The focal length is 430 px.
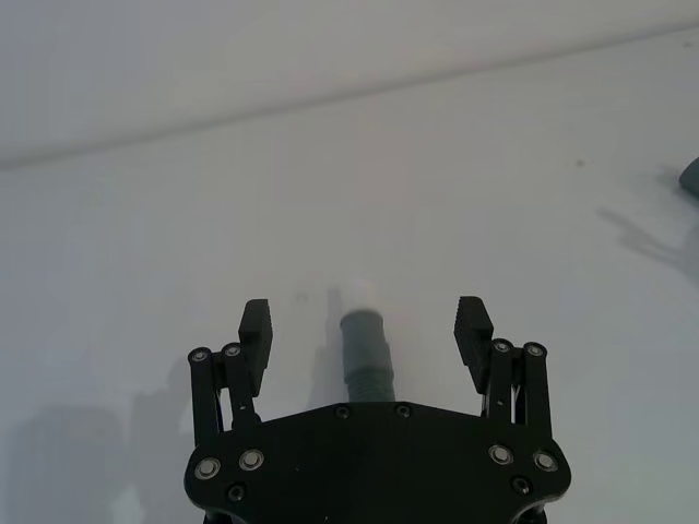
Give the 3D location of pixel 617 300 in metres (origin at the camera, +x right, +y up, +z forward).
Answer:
(0.189, -0.026, 0.300)

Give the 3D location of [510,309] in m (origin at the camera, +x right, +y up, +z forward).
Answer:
(0.110, -0.031, 0.290)

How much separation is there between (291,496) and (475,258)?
253mm

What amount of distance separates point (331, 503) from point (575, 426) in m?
0.211

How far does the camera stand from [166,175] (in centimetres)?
34.6

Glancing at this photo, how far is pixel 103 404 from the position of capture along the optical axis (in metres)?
0.235

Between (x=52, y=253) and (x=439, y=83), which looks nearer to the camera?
(x=52, y=253)

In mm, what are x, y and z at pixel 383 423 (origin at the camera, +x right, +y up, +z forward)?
(9, -40, 109)

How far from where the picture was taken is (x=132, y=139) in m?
0.427

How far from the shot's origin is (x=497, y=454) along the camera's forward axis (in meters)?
0.100

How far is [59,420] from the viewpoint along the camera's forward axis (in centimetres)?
22.8

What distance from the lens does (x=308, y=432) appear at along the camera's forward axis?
106mm

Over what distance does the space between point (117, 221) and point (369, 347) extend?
0.212 m

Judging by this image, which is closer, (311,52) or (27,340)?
(27,340)

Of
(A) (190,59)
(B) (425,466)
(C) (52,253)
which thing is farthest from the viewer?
(A) (190,59)

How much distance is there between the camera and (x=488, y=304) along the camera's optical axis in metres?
0.291

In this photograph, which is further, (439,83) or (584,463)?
(439,83)

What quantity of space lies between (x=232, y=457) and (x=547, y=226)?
1.018ft

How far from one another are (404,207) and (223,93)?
8.73 inches

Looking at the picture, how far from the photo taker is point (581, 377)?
0.265 m

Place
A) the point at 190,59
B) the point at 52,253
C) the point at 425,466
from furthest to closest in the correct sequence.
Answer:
the point at 190,59, the point at 52,253, the point at 425,466

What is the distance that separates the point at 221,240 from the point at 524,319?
0.712 feet

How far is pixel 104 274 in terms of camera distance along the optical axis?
0.286 m
